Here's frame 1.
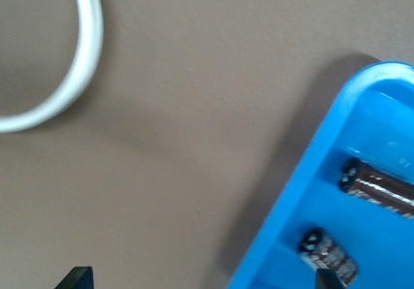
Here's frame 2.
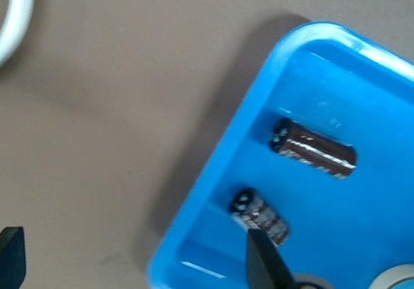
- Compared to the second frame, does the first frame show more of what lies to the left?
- Yes
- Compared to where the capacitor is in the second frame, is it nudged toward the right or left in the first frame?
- Right
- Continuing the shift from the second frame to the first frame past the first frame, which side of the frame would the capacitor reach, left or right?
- Right
